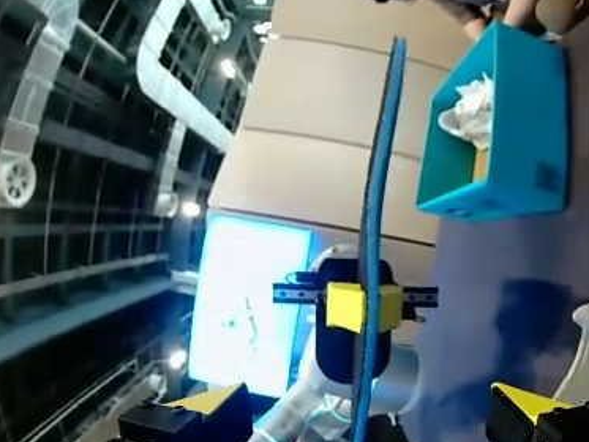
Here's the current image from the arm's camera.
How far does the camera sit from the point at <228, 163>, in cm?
225.4 centimetres.
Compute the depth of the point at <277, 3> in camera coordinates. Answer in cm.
229.5 centimetres.
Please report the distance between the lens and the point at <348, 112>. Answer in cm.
230.3 centimetres.
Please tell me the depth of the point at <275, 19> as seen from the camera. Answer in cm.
233.9 centimetres.
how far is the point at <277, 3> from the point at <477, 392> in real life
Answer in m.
2.812 metres.
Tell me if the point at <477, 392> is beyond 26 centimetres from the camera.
Yes.
